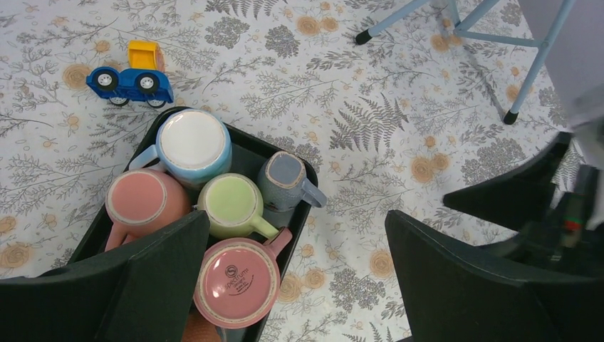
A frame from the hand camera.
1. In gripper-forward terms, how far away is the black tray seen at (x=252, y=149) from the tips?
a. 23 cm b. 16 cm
a
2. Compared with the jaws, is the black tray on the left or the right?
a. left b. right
a
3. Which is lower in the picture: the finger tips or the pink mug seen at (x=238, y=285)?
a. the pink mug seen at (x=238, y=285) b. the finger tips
a
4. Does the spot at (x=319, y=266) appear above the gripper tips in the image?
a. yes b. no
b
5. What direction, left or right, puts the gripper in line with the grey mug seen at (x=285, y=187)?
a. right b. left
b
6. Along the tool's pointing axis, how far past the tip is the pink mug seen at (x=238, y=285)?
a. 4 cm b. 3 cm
b
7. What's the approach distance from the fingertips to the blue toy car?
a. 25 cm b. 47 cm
a
